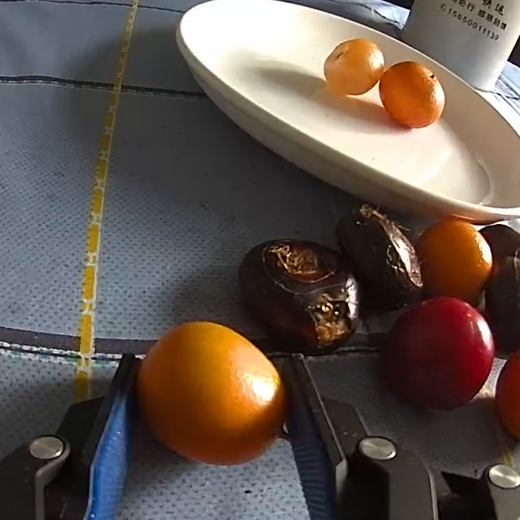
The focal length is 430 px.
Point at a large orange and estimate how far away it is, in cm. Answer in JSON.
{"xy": [211, 395], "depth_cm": 9.7}
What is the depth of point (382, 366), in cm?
14.8
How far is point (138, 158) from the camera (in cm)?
19.7
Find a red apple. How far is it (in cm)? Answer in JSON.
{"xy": [437, 357], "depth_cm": 12.4}
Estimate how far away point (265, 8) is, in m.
0.300
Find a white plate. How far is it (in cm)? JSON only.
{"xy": [258, 55], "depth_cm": 28.2}
